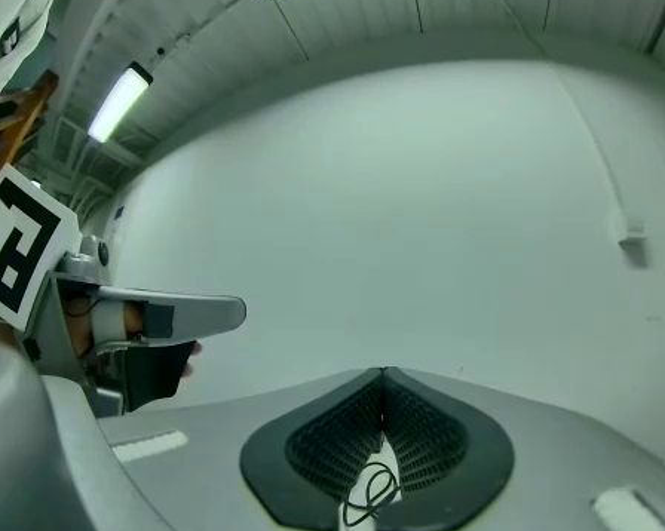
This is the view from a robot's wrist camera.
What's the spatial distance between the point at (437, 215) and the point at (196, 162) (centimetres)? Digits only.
152.4
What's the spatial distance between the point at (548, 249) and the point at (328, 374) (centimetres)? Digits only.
69.9
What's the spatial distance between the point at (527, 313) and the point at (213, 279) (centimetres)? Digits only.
112.4
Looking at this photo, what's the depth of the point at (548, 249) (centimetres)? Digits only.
41.1
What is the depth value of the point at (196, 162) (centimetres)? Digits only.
134.7
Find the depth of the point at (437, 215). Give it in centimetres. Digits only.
57.4
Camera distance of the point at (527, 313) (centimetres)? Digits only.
41.1
